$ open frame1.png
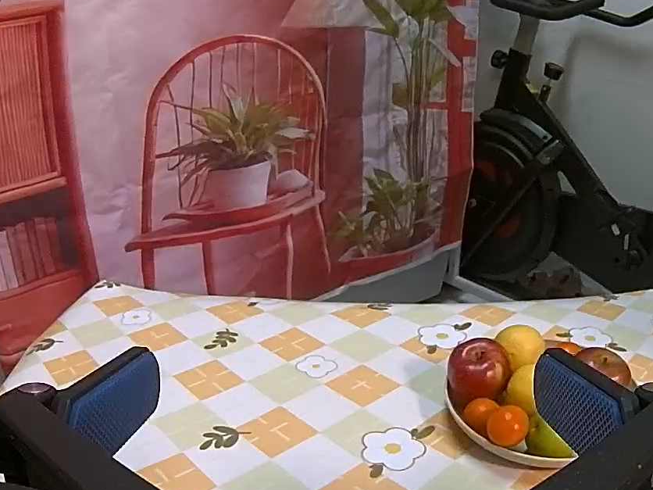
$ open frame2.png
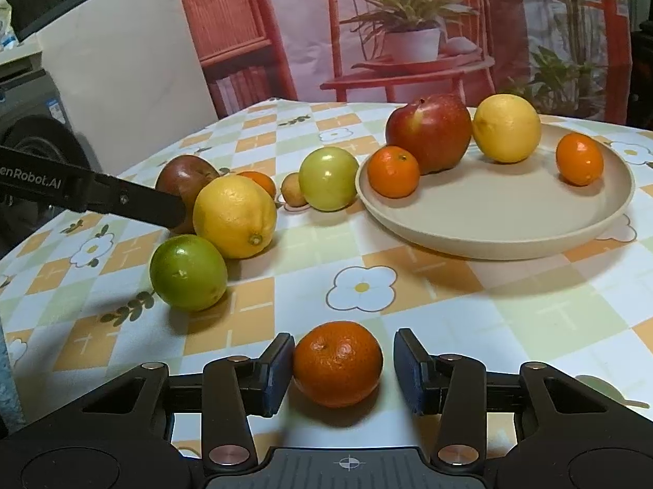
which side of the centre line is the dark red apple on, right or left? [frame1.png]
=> Right.
